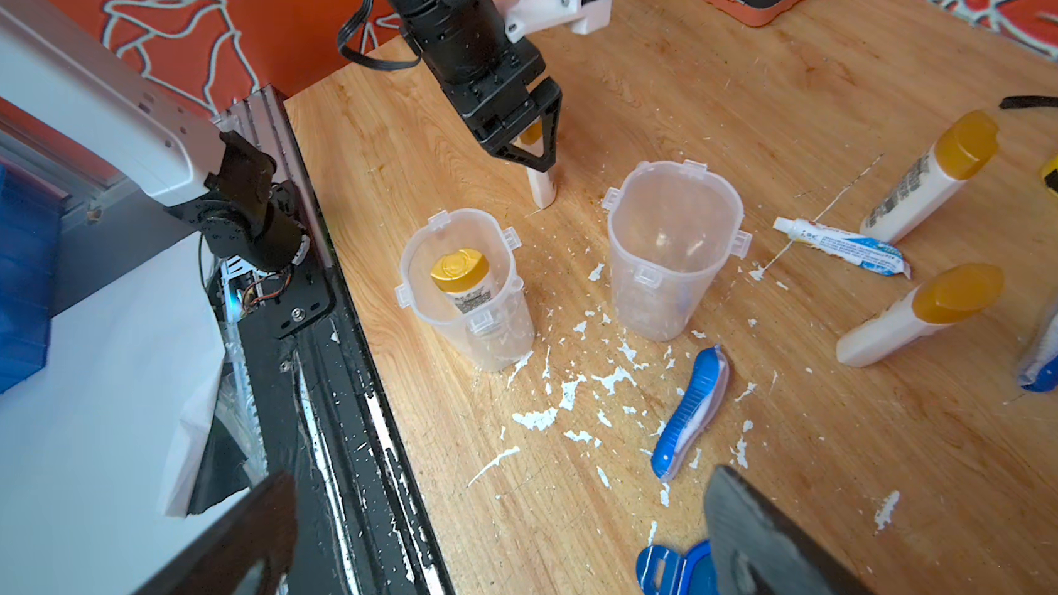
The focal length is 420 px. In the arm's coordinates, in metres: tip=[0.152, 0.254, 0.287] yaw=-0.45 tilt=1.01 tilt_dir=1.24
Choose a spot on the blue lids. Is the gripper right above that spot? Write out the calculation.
Blue lids: at (668, 576)
Where the gripper would land: (573, 510)
Error right in the picture ≈ 0.062 m
Error up in the picture ≈ -0.037 m
Picture right, in the arm's axes = (cos(yaw), sin(yaw)) = (cos(-0.45), sin(-0.45)) = (0.900, -0.435)
Picture up, in the arm's axes = (-sin(yaw), cos(yaw)) = (0.435, 0.900)
Move = error right × picture right + error up × picture up = 0.062 × (0.900, -0.435) + (-0.037) × (0.435, 0.900) = (0.040, -0.060) m
New position = tip + move = (0.152, 0.254) + (0.040, -0.060) = (0.192, 0.194) m
Distance to move = √(0.040² + (-0.060)²) = 0.072 m
Lined up (within 0.02 m)? 0.072 ≥ 0.02, so no
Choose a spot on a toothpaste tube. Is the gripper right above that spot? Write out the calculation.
Toothpaste tube: at (845, 245)
Where the gripper would land: (573, 510)
Error right in the picture ≈ 0.245 m
Error up in the picture ≈ 0.182 m
Picture right, in the arm's axes = (cos(yaw), sin(yaw)) = (cos(-0.45), sin(-0.45)) = (0.900, -0.435)
Picture up, in the arm's axes = (-sin(yaw), cos(yaw)) = (0.435, 0.900)
Move = error right × picture right + error up × picture up = 0.245 × (0.900, -0.435) + 0.182 × (0.435, 0.900) = (0.300, 0.057) m
New position = tip + move = (0.152, 0.254) + (0.300, 0.057) = (0.452, 0.311) m
Distance to move = √(0.300² + 0.057²) = 0.305 m
Lined up (within 0.02 m)? 0.305 ≥ 0.02, so no
